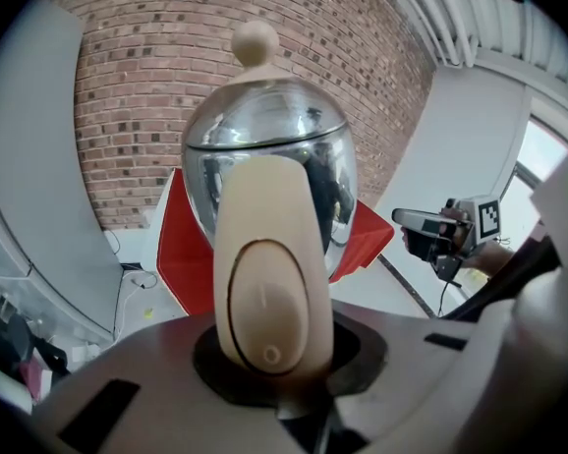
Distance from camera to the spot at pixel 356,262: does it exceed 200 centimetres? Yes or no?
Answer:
no
